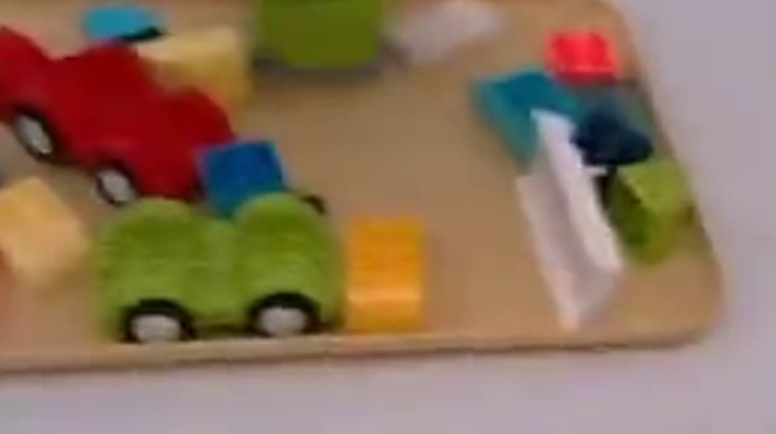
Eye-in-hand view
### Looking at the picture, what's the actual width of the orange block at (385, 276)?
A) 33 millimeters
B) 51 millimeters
A) 33 millimeters

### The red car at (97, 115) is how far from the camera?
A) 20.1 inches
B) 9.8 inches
A) 20.1 inches

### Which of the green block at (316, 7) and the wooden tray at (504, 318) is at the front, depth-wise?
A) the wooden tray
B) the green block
A) the wooden tray

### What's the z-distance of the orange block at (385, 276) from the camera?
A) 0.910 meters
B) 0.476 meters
B) 0.476 meters

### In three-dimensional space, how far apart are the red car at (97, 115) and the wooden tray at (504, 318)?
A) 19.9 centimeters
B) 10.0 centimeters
A) 19.9 centimeters

